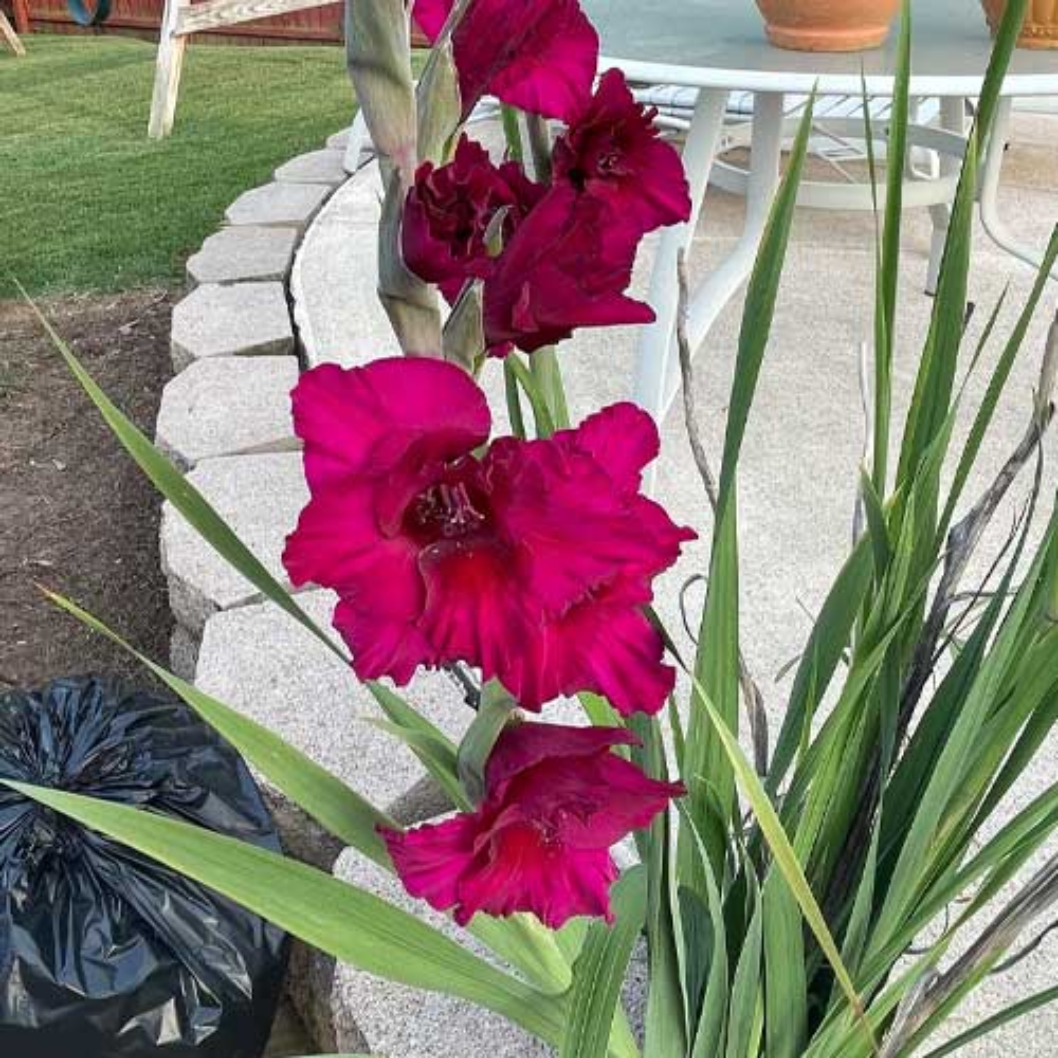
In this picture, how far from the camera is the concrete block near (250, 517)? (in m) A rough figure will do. The depth is 2.6 m.
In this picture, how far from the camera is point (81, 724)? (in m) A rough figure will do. The depth is 2.1 m.
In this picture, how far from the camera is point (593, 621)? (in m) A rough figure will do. The depth is 1.4 m.
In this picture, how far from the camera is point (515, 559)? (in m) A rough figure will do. The depth is 1.3 m.
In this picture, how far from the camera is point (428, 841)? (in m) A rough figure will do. The depth is 1.5 m.
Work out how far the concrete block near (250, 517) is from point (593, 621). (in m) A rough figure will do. Estimated: 1.3 m.
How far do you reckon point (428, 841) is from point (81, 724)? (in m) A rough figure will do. Estimated: 0.8 m.
